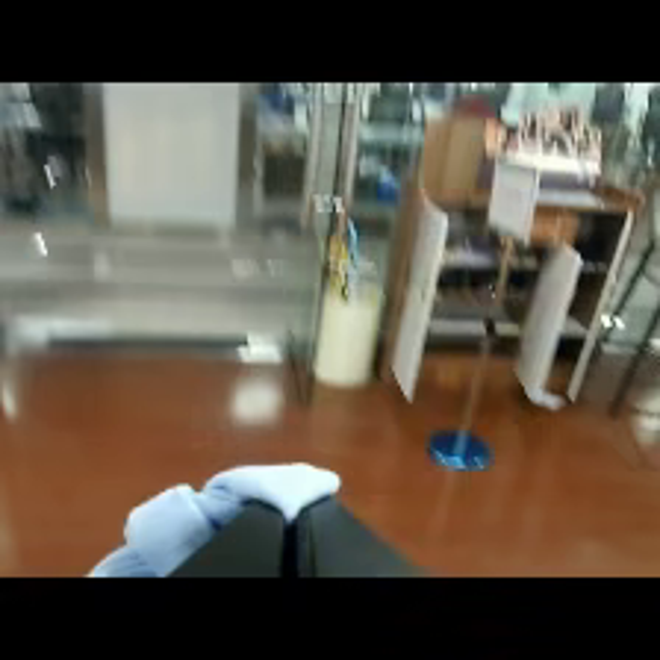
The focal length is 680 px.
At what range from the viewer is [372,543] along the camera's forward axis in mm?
146
